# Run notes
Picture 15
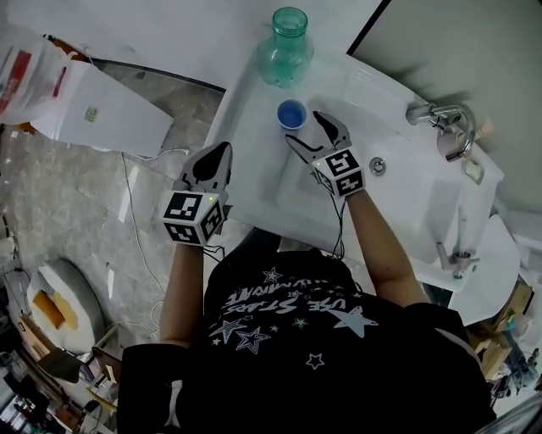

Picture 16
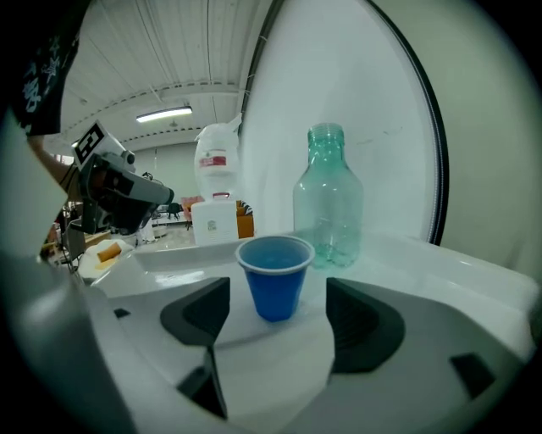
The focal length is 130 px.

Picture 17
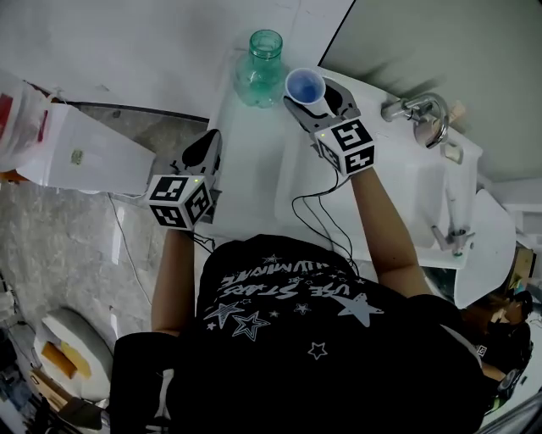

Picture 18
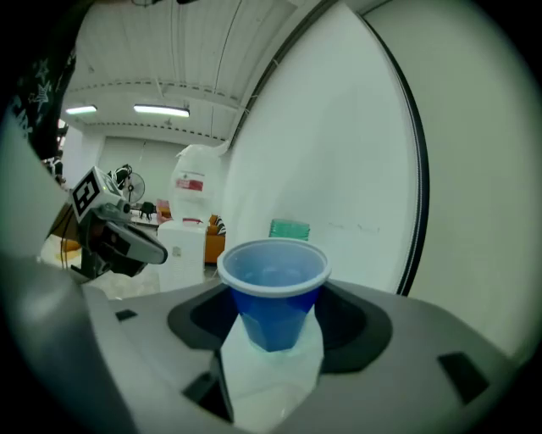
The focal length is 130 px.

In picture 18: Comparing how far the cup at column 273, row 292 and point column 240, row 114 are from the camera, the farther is point column 240, row 114.
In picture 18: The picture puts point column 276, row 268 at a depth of 11.9 cm.
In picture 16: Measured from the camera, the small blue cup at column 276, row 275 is 9.4 cm away.
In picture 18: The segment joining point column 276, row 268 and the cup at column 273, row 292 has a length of 5.3 cm.
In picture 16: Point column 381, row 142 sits 19.3 cm from the camera.
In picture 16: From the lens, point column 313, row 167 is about 20.6 cm away.
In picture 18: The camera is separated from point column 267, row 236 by 55.6 cm.
